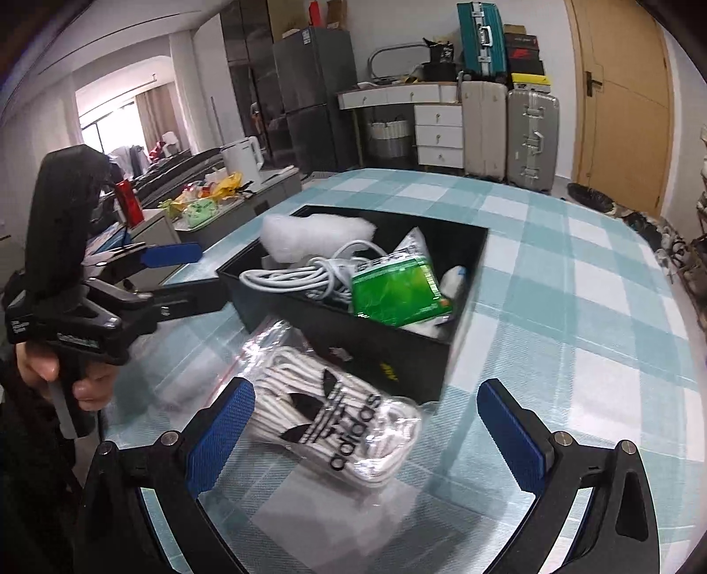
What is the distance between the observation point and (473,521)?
0.105m

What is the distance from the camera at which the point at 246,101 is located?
206.8 centimetres

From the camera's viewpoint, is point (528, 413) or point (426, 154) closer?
point (528, 413)

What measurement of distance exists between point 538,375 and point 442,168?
194.5 cm

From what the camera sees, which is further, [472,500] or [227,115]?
[227,115]

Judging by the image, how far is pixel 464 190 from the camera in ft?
1.422

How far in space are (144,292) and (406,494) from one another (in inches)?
6.95

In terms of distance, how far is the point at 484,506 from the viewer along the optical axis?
0.111 m

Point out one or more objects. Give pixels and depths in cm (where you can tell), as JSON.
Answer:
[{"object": "green packet", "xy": [398, 292], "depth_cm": 16.4}, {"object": "black box", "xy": [416, 362], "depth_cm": 13.1}, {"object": "coiled white cable", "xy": [296, 276]}]

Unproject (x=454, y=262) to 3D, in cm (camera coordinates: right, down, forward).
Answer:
(7.3, -3.7, 21.7)

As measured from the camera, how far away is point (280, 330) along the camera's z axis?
0.159 meters

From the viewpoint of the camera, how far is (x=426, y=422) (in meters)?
0.158

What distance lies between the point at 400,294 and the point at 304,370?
0.072 m

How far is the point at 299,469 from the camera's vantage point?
5.57 inches

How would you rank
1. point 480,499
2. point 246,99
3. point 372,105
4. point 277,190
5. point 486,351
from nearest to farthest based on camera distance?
point 480,499, point 486,351, point 277,190, point 372,105, point 246,99

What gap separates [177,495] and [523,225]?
0.421m

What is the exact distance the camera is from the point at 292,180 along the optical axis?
1.061 metres

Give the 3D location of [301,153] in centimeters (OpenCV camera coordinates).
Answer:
(-61.0, -142.9, 220.2)
